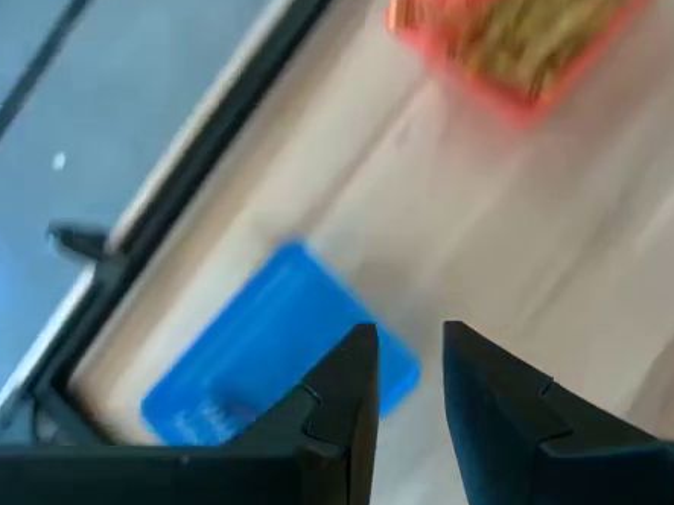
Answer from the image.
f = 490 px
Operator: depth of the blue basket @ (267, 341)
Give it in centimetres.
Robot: 35.2
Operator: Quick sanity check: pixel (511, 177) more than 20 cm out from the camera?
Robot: Yes
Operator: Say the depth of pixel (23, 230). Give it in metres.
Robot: 1.598
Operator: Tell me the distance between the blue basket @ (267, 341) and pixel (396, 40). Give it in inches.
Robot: 9.2
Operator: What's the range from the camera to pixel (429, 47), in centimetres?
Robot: 29.0
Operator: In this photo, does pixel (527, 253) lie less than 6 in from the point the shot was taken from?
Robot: No
